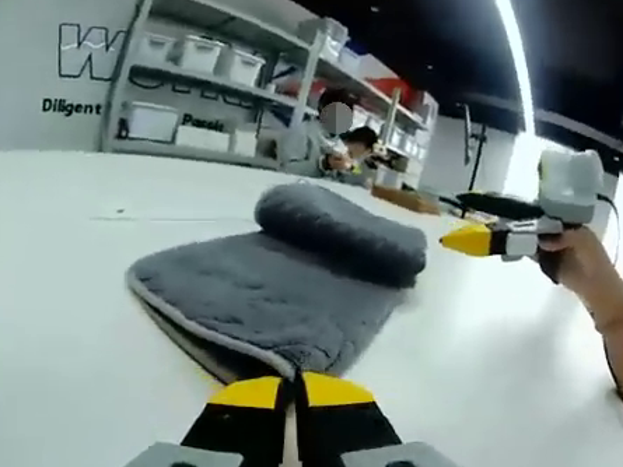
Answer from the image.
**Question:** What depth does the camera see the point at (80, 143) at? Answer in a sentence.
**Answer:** The depth of the point at (80, 143) is 176 cm.

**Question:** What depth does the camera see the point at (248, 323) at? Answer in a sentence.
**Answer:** The depth of the point at (248, 323) is 15 cm.

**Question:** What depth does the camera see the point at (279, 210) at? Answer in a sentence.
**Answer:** The depth of the point at (279, 210) is 32 cm.

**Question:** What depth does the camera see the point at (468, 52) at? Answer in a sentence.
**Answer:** The depth of the point at (468, 52) is 289 cm.

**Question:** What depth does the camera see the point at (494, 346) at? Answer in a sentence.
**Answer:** The depth of the point at (494, 346) is 23 cm.

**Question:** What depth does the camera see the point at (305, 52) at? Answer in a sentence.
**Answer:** The depth of the point at (305, 52) is 239 cm.

